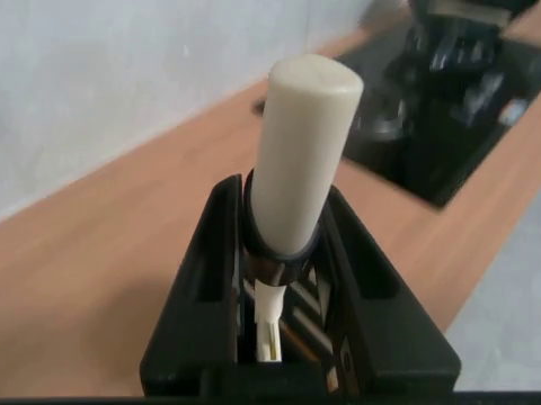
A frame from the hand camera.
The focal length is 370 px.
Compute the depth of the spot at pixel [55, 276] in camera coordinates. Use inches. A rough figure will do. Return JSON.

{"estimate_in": 19}

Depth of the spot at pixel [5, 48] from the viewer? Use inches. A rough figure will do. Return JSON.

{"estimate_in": 18}

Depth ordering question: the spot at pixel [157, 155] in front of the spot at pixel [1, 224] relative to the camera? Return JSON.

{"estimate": false}

